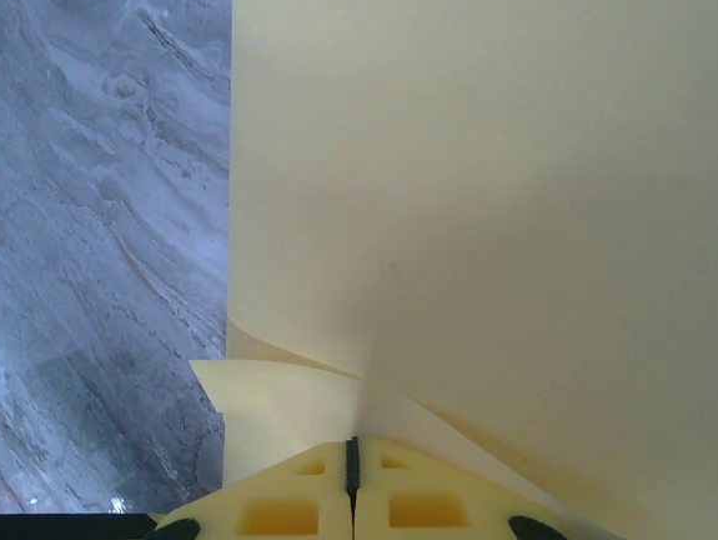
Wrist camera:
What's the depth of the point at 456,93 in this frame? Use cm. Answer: Around 7.0 centimetres.
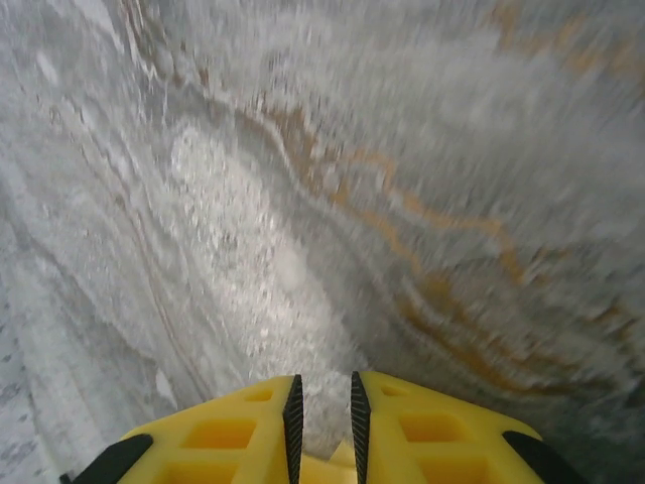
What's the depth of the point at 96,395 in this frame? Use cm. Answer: Around 30.0 centimetres.
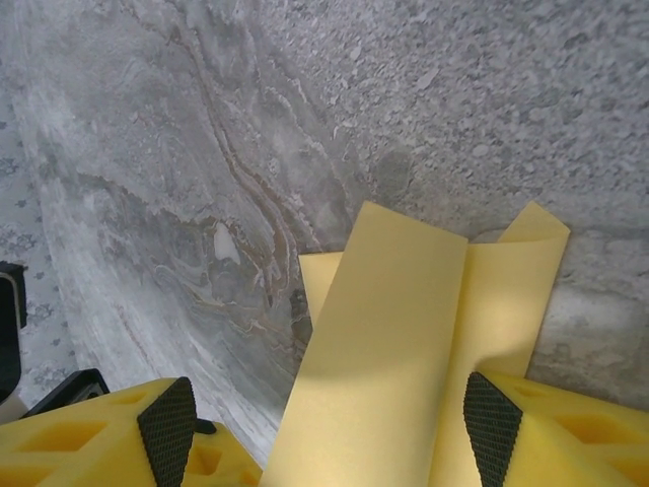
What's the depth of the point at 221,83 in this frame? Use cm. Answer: Around 14.9 centimetres.
